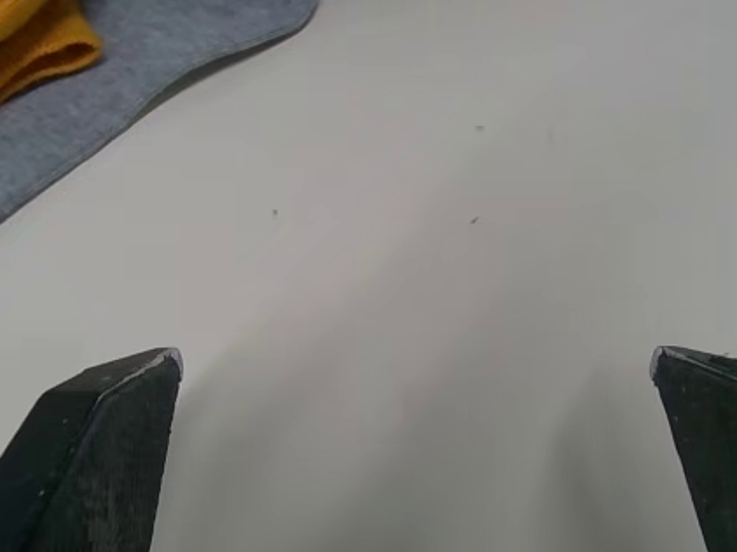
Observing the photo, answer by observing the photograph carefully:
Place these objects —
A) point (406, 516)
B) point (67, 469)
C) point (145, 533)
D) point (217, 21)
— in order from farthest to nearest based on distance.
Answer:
point (217, 21) > point (406, 516) > point (145, 533) > point (67, 469)

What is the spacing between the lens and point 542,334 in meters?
0.14

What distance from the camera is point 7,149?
0.524 feet

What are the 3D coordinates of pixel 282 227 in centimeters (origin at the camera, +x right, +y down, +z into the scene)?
(-1.9, -1.1, 15.3)

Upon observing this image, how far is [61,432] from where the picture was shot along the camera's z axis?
0.07 meters

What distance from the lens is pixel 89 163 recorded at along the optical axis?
6.43 inches

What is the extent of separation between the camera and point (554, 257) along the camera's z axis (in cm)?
14.8

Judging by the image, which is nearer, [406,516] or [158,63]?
[406,516]

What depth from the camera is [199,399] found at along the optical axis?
0.420ft

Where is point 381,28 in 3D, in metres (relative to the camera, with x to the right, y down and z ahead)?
(0.004, -0.068, 0.193)

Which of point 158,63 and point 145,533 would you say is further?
point 158,63

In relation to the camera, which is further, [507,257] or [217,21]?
[217,21]

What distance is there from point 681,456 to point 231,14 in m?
0.16

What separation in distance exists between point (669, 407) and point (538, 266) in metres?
0.06

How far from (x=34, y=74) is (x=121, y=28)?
2.7cm

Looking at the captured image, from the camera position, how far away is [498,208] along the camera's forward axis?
0.511 ft

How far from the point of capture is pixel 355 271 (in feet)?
0.48

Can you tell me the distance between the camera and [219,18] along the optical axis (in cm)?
18.7

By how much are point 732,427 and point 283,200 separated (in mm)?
105

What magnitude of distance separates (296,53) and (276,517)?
124 millimetres

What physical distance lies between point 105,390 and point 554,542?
0.08 metres

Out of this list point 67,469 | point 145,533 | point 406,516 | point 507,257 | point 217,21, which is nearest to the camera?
point 67,469

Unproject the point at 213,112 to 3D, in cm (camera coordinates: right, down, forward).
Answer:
(-3.9, -4.1, 17.4)
